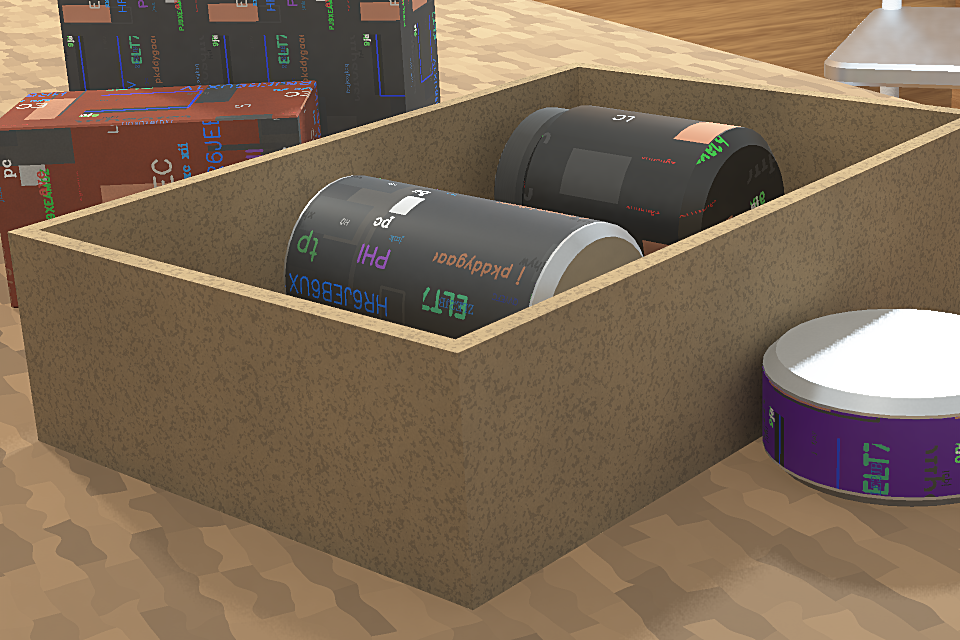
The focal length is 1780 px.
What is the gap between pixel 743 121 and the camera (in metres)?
0.735

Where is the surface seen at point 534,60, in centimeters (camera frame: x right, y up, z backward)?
(3.6, 17.1, -117.1)

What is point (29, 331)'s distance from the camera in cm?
59.5

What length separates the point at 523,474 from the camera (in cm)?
49.0

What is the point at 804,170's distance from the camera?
0.722m

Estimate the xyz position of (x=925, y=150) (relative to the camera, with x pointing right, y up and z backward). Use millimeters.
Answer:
(158, 60, -632)

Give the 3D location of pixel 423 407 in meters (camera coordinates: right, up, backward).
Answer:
(-0.015, -0.023, -0.474)

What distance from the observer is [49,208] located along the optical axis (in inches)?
28.80

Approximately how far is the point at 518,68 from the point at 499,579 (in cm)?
70.0

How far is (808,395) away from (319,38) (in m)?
0.349

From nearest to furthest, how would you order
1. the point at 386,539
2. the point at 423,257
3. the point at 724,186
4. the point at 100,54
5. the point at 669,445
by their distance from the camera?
the point at 386,539 < the point at 669,445 < the point at 423,257 < the point at 724,186 < the point at 100,54

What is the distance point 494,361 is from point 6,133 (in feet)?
1.078

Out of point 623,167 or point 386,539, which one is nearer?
point 386,539

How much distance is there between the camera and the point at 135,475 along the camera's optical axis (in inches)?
22.74

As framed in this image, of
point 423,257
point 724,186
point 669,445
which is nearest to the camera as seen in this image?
point 669,445

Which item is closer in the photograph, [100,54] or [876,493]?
[876,493]

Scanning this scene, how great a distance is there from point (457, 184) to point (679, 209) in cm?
11.5

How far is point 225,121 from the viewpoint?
28.22 inches

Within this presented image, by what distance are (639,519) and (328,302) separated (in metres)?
0.153

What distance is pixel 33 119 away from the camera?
2.406ft

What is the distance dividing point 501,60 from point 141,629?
2.447ft

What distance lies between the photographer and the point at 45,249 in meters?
0.574
